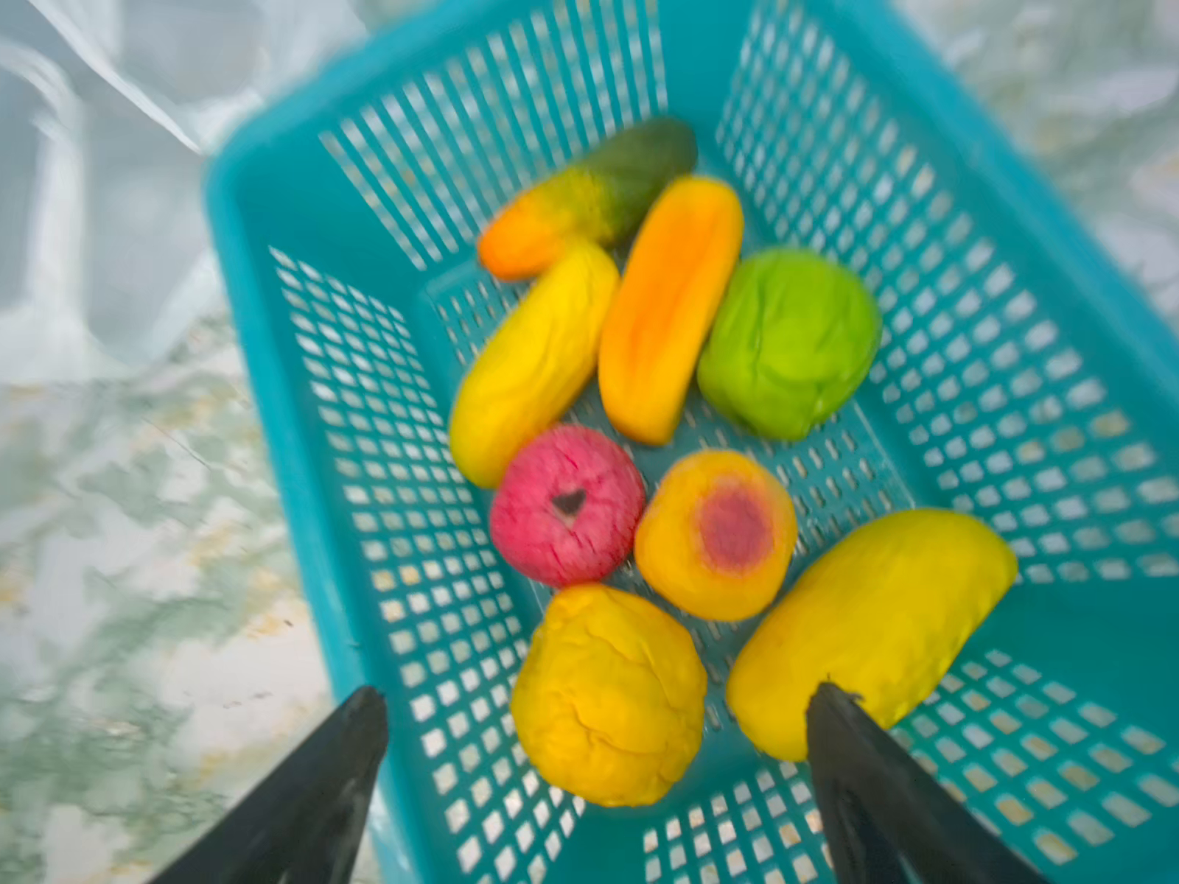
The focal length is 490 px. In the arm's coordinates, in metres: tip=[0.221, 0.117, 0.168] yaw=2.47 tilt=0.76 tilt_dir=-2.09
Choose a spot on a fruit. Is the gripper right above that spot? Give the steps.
Fruit: at (565, 505)
Where the gripper would land: (623, 645)
Gap right in the picture ≈ -0.022 m
Gap up in the picture ≈ 0.048 m
Picture right, in the arm's axes = (cos(yaw), sin(yaw)) = (cos(2.47), sin(2.47)) = (-0.783, 0.622)
Picture up, in the arm's axes = (-sin(yaw), cos(yaw)) = (-0.622, -0.783)
Move = gap right × picture right + gap up × picture up = -0.022 × (-0.783, 0.622) + 0.048 × (-0.622, -0.783) = (-0.013, -0.051) m
Goal = tip + move = (0.221, 0.117) + (-0.013, -0.051) = (0.208, 0.066) m
Distance to move = √((-0.013)² + (-0.051)²) = 0.053 m
Lined up (within 0.02 m)? 0.053 ≥ 0.02, so no
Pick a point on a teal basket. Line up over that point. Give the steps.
Teal basket: at (259, 367)
Where the gripper would land: (623, 645)
Gap right in the picture ≈ -0.126 m
Gap up in the picture ≈ 0.091 m
Picture right, in the arm's axes = (cos(yaw), sin(yaw)) = (cos(2.47), sin(2.47)) = (-0.783, 0.622)
Picture up, in the arm's axes = (-sin(yaw), cos(yaw)) = (-0.622, -0.783)
Move = gap right × picture right + gap up × picture up = -0.126 × (-0.783, 0.622) + 0.091 × (-0.622, -0.783) = (0.042, -0.150) m
Goal = tip + move = (0.221, 0.117) + (0.042, -0.150) = (0.263, -0.033) m
Distance to move = √(0.042² + (-0.150)²) = 0.156 m
Lined up before moving (within 0.02 m)? 0.156 ≥ 0.02, so no
